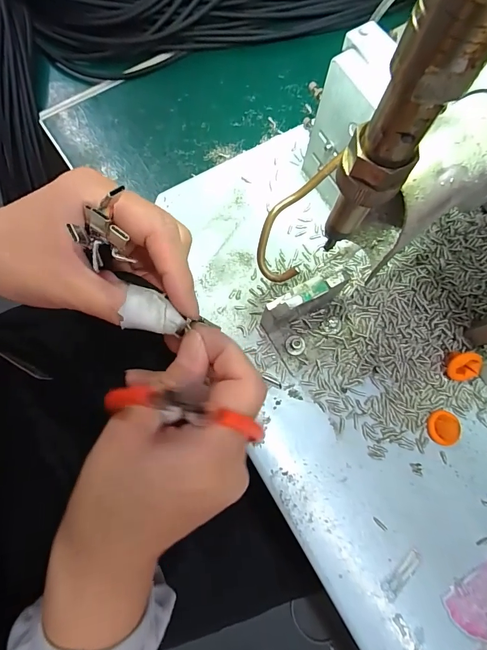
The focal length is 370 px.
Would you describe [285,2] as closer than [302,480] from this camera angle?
No

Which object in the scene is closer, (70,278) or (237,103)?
(70,278)

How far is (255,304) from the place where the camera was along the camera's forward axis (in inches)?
9.35

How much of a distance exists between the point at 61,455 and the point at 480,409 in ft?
1.02

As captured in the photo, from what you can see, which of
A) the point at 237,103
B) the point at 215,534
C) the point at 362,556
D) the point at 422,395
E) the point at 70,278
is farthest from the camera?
the point at 215,534

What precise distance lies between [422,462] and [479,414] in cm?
4.9

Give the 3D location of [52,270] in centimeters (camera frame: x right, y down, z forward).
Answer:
(-8.4, -2.4, 15.9)

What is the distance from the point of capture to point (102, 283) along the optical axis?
162 mm

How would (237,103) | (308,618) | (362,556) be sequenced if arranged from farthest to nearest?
(308,618), (237,103), (362,556)

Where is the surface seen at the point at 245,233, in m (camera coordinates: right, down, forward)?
(0.001, -0.063, 0.251)

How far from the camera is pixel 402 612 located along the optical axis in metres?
0.20

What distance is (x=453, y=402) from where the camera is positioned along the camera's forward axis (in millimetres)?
227

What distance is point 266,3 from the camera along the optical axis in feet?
0.98

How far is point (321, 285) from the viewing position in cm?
19.8

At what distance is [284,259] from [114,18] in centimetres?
23.7

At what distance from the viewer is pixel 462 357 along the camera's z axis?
220mm

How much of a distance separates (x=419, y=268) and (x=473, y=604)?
0.20m

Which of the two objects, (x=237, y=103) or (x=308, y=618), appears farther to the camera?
(x=308, y=618)

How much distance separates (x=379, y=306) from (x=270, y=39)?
24.6cm

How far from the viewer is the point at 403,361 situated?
0.757 ft

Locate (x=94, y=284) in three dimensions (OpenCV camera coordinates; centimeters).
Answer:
(-6.6, -1.8, 16.2)

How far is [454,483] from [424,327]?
9.5cm

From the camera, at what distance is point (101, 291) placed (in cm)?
16.2
